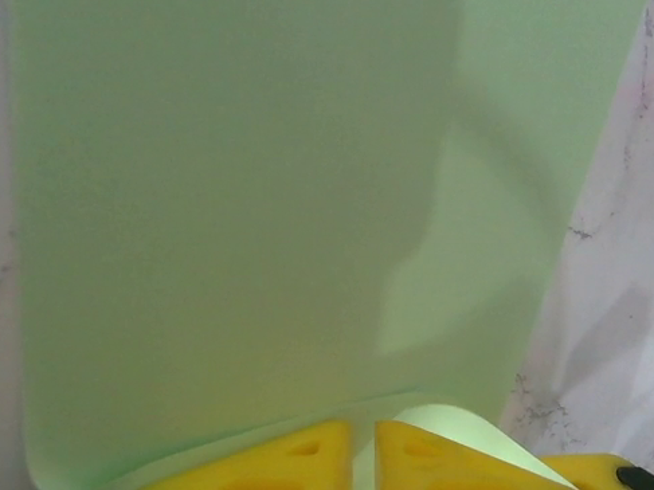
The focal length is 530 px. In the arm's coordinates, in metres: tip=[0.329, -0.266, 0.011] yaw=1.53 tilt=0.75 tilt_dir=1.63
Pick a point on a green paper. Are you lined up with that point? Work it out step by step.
Green paper: at (300, 177)
Spot straight below the gripper: (359, 445)
Error right in the image: about -0.010 m
Error up in the image: about 0.051 m
Image right, in the arm's axes = (cos(yaw), sin(yaw)) = (cos(1.53), sin(1.53)) = (0.041, 0.999)
Image up, in the arm's axes = (-sin(yaw), cos(yaw)) = (-0.999, 0.041)
Move = error right * image right + error up * image up = -0.010 * (0.041, 0.999) + 0.051 * (-0.999, 0.041) = (-0.051, -0.008) m
Goal = tip + move = (0.329, -0.266) + (-0.051, -0.008) = (0.278, -0.274) m
Distance to move = sqrt((-0.051)^2 + (-0.008)^2) = 0.052 m
Lined up (within 0.02 m)? 0.052 >= 0.02, so no
